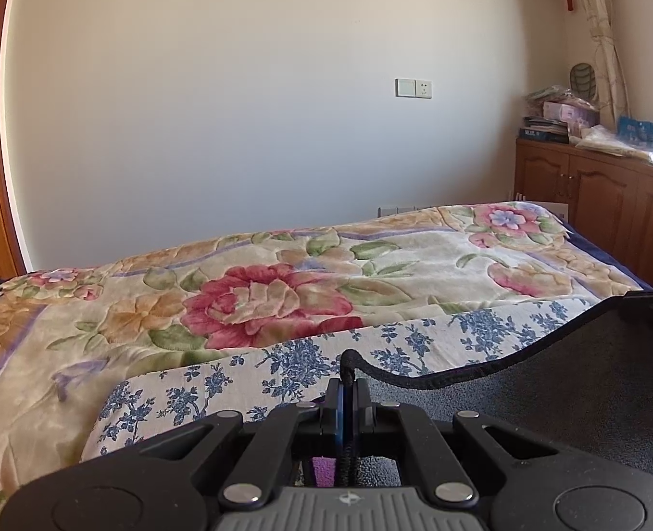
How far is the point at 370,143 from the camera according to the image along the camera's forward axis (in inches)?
54.11

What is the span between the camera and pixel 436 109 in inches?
53.55

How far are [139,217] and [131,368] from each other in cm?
112.6

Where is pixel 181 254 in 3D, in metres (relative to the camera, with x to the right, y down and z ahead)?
(-0.293, -0.028, 0.682)

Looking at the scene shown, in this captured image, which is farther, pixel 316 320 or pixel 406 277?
pixel 406 277

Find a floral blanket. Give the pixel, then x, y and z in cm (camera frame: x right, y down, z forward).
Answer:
(270, 299), at (-8.0, 4.8, 51.0)

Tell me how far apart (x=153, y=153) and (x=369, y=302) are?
3.740 feet

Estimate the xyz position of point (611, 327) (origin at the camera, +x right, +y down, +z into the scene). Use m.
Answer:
(0.190, 0.036, 0.181)

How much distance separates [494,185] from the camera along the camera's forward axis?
152.2 cm

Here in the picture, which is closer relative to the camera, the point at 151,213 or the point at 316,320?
the point at 316,320

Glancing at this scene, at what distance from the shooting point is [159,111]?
3.832ft

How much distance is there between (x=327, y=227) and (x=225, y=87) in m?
0.837

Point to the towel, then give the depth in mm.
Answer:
[564, 405], 172 mm

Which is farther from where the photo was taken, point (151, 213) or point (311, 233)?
point (151, 213)

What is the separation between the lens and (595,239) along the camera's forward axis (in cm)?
107.8

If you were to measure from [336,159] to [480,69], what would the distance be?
781 millimetres

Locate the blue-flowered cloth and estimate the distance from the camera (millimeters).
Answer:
(299, 371), 329 millimeters

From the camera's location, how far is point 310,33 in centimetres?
117.1

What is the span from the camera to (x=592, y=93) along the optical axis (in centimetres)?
121.6

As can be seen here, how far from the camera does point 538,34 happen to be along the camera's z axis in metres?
1.266
